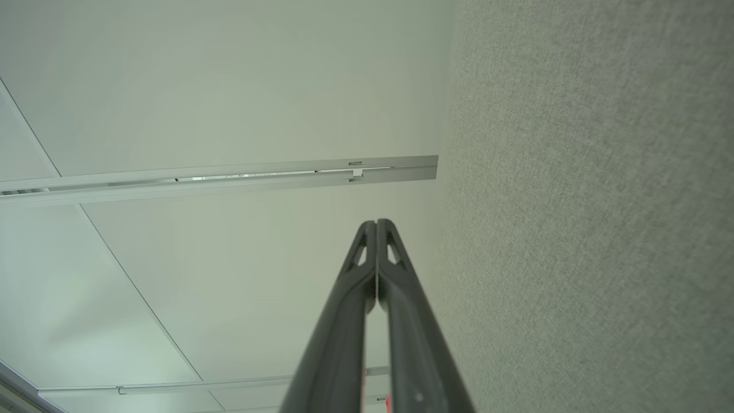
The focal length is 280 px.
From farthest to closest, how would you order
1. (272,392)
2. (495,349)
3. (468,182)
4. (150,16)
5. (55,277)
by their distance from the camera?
1. (272,392)
2. (55,277)
3. (150,16)
4. (468,182)
5. (495,349)

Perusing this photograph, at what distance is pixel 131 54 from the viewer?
0.576 m

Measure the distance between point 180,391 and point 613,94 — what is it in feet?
5.869

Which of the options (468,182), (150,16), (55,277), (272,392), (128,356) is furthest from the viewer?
(272,392)

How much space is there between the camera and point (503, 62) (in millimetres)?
219

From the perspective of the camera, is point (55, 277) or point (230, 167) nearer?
point (230, 167)

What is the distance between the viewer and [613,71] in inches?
5.03

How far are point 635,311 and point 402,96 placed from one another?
60.9 centimetres

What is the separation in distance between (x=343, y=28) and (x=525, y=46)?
483 mm

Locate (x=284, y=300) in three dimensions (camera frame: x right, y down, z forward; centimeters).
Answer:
(-29.3, 34.5, 102.1)

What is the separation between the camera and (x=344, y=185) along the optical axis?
77.5 centimetres

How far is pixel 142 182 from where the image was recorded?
736 millimetres

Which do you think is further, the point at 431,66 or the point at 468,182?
the point at 431,66

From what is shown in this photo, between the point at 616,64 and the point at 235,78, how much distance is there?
667 millimetres

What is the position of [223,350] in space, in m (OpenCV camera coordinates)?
(-0.598, 0.611, 1.173)

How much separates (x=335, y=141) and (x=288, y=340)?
0.885 metres

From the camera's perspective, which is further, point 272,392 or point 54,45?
point 272,392

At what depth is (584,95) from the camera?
0.145m

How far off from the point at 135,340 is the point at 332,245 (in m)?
0.926

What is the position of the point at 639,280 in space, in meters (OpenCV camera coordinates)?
(0.124, 0.034, 0.123)

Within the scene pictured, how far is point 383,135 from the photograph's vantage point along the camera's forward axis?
70.3cm

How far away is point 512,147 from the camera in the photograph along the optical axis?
8.38 inches

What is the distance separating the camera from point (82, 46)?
1.835 feet
